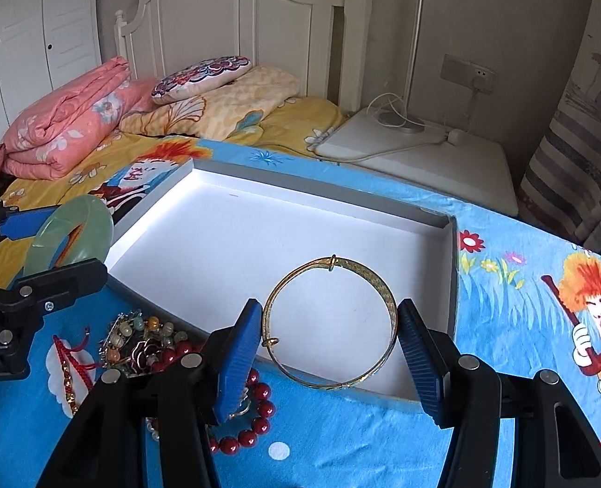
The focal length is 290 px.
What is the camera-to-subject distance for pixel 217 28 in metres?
0.92

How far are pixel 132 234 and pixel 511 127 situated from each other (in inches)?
40.63

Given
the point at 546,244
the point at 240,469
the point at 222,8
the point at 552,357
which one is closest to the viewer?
the point at 240,469

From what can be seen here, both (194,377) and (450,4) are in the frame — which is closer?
(194,377)

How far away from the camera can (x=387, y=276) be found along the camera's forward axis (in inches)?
8.77

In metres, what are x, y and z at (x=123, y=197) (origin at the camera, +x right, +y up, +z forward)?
(-0.229, 0.057, 0.316)

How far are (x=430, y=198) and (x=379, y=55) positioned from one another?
757mm

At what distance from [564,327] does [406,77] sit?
0.81 m

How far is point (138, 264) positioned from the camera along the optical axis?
23.7 centimetres

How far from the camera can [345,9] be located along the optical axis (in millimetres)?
670

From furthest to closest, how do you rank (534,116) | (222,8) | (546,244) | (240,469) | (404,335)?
1. (222,8)
2. (534,116)
3. (546,244)
4. (240,469)
5. (404,335)

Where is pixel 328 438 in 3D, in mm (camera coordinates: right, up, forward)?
(14, -117, 144)

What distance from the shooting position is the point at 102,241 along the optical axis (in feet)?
0.42

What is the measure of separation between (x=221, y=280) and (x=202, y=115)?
66.6 cm

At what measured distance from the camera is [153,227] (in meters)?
0.27

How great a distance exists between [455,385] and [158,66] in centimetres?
170.3

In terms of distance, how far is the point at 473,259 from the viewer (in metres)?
0.23

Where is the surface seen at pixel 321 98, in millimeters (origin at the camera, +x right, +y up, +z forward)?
(65, 506, 910)

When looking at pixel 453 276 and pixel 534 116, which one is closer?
pixel 453 276

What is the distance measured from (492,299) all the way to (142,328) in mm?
274

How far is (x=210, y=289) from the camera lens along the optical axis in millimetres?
219

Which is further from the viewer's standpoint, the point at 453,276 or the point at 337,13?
the point at 337,13

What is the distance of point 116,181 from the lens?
343 millimetres
